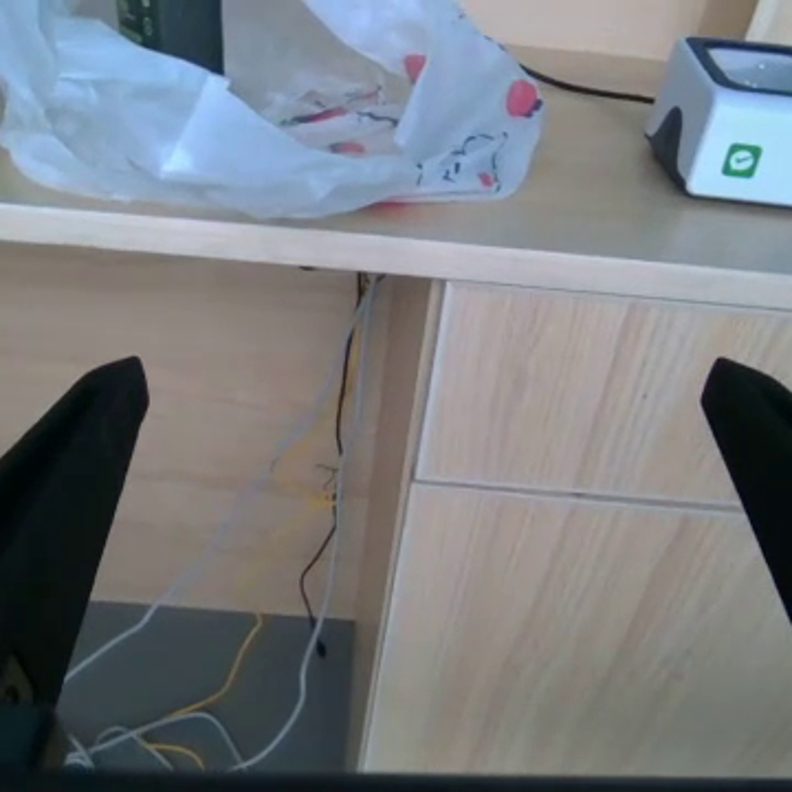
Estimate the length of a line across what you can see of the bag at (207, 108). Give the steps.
Real size ≈ 28.7 cm
Edges: (5, 108), (542, 108)
Size in pixels = 542 - 5 = 537 px
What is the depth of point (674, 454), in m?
0.411
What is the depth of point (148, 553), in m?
1.131
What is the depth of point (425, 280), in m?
0.363
